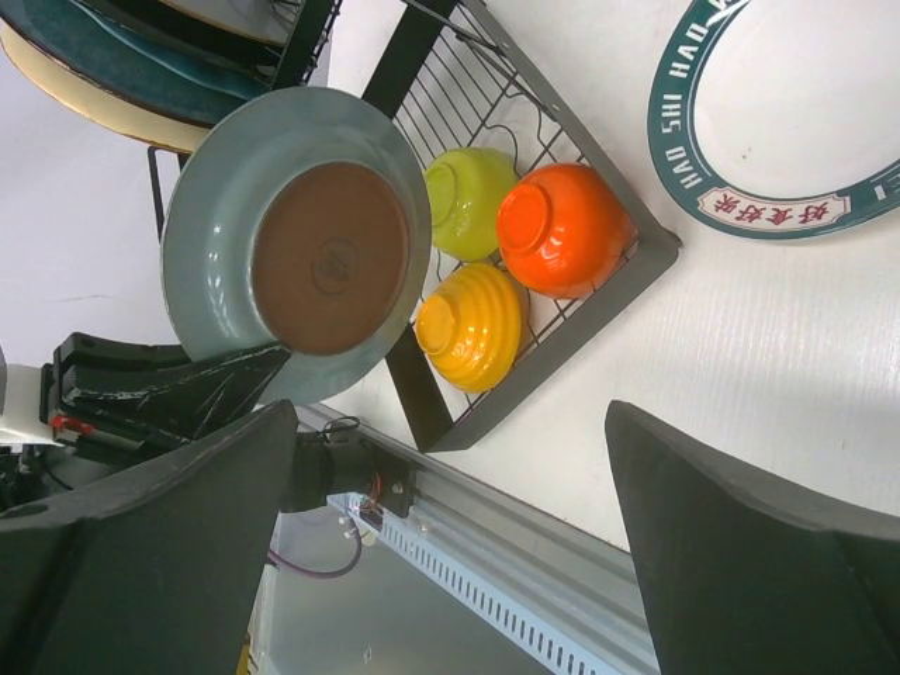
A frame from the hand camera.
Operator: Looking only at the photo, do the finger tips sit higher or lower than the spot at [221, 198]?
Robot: lower
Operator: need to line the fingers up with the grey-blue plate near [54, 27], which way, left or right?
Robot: left
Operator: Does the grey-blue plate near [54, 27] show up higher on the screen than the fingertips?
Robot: yes
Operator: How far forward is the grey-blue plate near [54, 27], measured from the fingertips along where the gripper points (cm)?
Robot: 27.5
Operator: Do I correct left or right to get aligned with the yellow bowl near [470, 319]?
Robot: right
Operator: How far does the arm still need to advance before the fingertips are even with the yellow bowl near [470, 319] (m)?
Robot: 0.244
